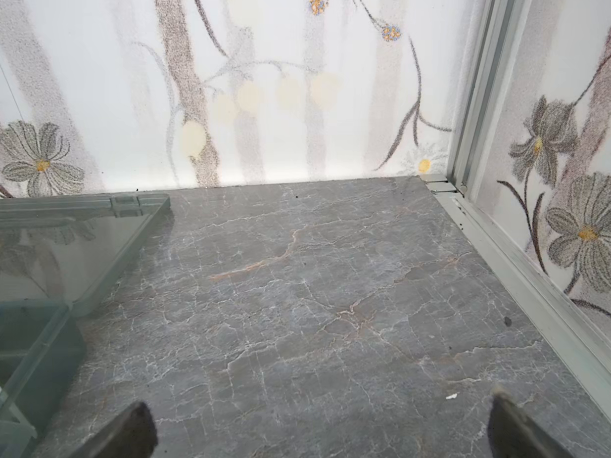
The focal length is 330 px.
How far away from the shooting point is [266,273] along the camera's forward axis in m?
0.33

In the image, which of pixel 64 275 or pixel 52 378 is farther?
pixel 64 275

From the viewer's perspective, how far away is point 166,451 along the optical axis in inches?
7.96

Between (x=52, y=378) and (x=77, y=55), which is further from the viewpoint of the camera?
(x=77, y=55)

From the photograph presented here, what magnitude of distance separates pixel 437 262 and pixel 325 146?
0.24 meters

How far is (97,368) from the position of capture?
0.806 feet

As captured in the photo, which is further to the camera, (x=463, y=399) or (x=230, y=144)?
(x=230, y=144)

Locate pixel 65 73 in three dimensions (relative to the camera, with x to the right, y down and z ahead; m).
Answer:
(-0.297, -0.180, 0.428)

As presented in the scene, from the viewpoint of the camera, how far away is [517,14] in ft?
1.29

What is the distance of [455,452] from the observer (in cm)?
19.7

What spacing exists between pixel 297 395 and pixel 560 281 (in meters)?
0.32

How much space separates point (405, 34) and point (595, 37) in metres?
0.21

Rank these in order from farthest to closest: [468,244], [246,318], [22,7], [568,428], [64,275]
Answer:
[22,7] → [468,244] → [64,275] → [246,318] → [568,428]

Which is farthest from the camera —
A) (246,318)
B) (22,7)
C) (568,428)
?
(22,7)

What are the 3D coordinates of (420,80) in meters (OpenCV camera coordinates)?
(0.163, -0.196, 0.471)

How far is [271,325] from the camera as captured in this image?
276 mm

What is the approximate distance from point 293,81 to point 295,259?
244mm

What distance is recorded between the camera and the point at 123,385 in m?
0.23

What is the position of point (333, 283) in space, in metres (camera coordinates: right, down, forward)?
(0.027, 0.047, 0.313)

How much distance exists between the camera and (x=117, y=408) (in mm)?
222

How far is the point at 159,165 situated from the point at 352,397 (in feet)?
1.34

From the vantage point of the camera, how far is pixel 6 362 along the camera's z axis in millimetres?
246

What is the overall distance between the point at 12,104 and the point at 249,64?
30.4 centimetres
